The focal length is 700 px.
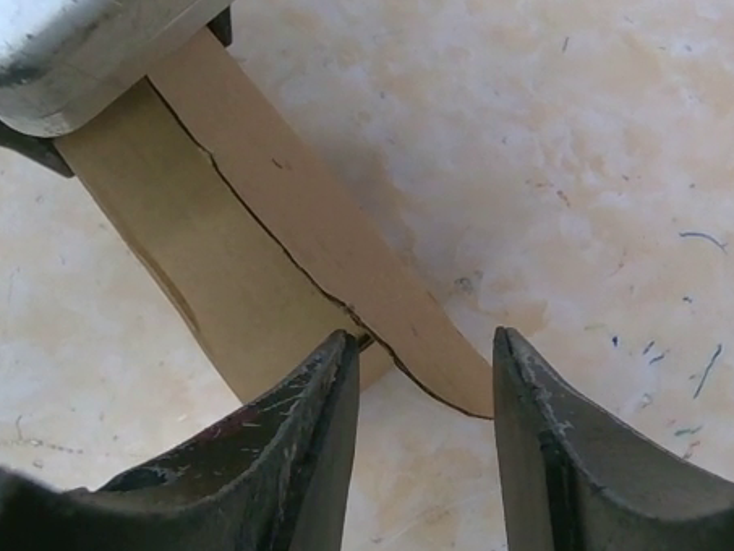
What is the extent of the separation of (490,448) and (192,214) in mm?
145

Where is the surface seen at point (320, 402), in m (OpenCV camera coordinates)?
(-0.007, 0.019, 0.106)

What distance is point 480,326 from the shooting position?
0.275 metres

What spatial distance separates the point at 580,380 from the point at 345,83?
15.8 cm

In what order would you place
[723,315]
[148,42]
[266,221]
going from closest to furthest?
[148,42] → [266,221] → [723,315]

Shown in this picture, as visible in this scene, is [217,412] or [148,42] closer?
[148,42]

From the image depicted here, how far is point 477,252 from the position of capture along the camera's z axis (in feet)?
0.927

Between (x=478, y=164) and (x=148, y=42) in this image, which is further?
(x=478, y=164)

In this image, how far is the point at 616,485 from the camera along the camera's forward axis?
0.233ft

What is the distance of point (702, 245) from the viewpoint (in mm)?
278

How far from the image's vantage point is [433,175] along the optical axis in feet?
0.953

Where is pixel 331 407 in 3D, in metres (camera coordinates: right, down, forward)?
(-0.005, 0.020, 0.107)

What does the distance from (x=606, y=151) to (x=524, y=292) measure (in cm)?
7.3

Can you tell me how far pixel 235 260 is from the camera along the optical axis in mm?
184

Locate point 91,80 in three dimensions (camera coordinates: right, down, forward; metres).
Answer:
(-0.030, -0.022, 0.080)

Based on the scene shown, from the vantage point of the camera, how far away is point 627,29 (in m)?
0.301

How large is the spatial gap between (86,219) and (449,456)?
0.171 m

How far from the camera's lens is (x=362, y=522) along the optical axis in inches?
10.32

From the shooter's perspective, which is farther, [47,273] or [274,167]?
[47,273]

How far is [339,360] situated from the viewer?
12.5 cm

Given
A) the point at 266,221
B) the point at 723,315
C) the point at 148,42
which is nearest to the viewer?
the point at 148,42

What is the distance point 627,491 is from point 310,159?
0.137 metres

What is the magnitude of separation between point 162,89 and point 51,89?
112mm
